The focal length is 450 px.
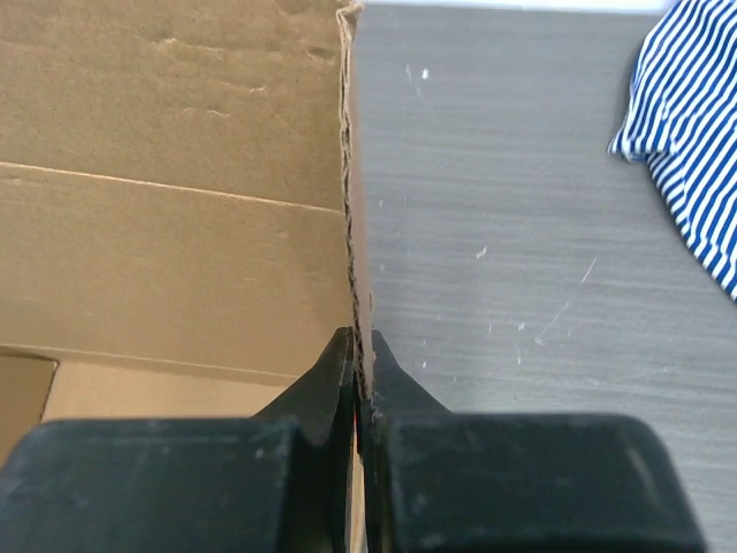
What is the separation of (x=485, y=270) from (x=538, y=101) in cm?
19.5

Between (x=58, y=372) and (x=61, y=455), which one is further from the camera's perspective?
(x=58, y=372)

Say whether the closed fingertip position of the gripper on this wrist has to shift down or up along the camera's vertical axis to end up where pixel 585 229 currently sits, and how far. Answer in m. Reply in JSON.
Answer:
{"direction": "up", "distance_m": 0.064}

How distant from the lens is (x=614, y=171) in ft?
1.380

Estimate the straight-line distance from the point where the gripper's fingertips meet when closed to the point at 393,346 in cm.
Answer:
22.5

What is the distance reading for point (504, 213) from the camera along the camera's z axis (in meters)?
0.410

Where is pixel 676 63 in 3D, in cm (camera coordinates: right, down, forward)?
(31.5, -21.8, 44.8)

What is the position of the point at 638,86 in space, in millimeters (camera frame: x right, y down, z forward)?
(271, -191, 439)

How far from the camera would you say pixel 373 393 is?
0.300ft

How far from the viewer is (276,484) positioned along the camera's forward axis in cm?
3.5

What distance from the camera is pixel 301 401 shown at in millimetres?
87

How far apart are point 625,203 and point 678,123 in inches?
3.61

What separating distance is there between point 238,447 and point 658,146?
474 millimetres

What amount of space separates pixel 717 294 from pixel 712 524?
17.8cm

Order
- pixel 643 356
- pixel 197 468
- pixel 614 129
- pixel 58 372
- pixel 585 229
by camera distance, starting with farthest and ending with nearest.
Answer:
pixel 614 129 → pixel 585 229 → pixel 643 356 → pixel 58 372 → pixel 197 468

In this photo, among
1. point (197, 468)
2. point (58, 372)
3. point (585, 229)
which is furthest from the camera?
point (585, 229)

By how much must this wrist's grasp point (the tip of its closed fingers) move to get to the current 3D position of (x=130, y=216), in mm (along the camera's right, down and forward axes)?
(-82, -42, 14)

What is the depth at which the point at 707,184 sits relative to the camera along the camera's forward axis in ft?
1.290

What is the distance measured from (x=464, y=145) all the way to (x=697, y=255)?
224 mm

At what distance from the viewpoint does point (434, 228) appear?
407mm

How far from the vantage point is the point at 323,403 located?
8.5 centimetres

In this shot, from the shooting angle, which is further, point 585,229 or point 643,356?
point 585,229

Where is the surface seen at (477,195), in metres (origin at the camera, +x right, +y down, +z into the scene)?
(0.106, -0.080, 0.418)

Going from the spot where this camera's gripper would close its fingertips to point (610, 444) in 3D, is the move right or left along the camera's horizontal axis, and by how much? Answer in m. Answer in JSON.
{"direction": "right", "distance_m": 0.020}

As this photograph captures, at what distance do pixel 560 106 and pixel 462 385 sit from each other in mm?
298

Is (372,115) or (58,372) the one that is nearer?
(58,372)

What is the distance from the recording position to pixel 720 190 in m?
0.392
